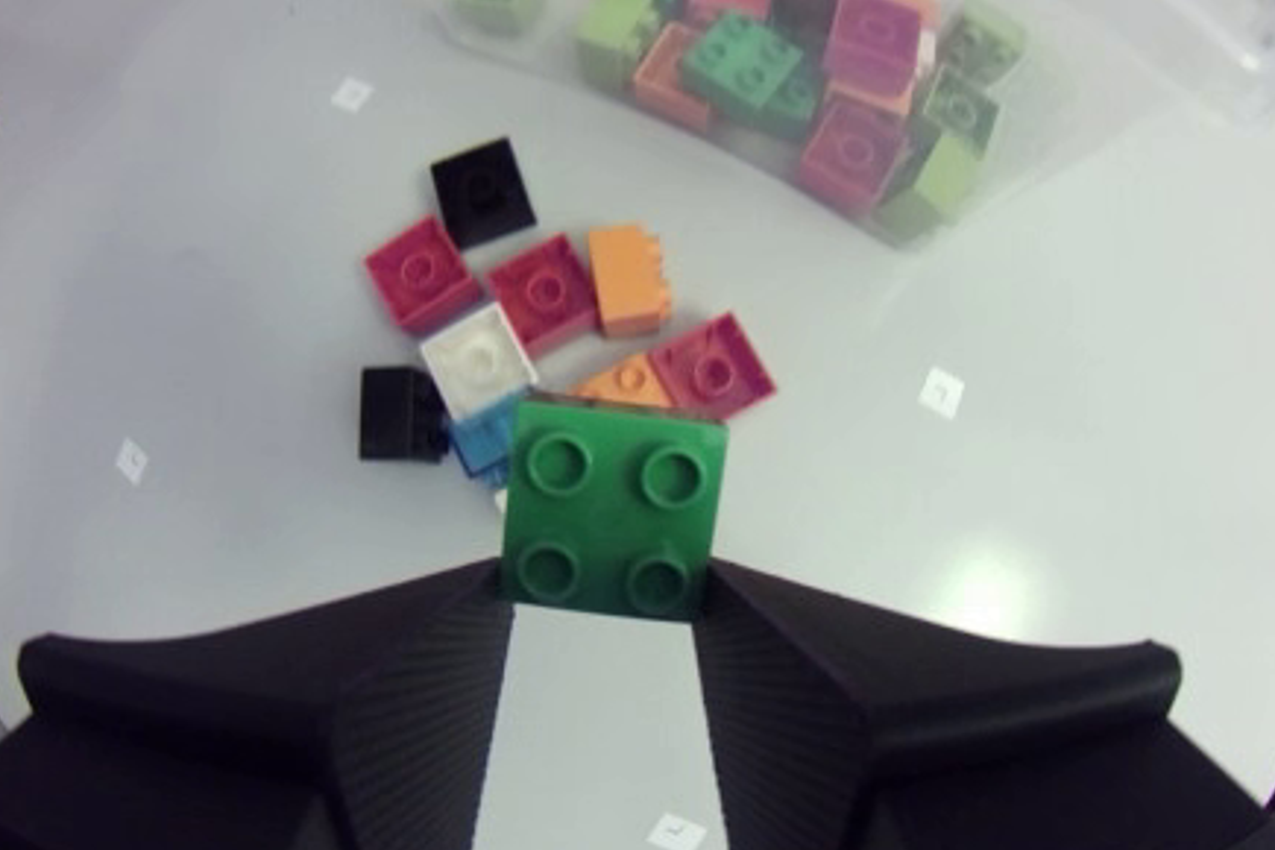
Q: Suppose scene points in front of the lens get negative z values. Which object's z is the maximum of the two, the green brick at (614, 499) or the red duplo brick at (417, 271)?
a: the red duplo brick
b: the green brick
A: b
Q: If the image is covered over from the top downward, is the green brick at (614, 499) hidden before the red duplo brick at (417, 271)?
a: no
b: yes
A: a
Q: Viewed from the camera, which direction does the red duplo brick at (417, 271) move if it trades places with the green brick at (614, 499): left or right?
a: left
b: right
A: b
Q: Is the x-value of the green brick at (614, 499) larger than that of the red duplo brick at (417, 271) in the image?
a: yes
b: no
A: a
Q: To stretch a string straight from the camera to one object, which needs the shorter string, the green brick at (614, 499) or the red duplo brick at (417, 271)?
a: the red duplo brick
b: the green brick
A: b
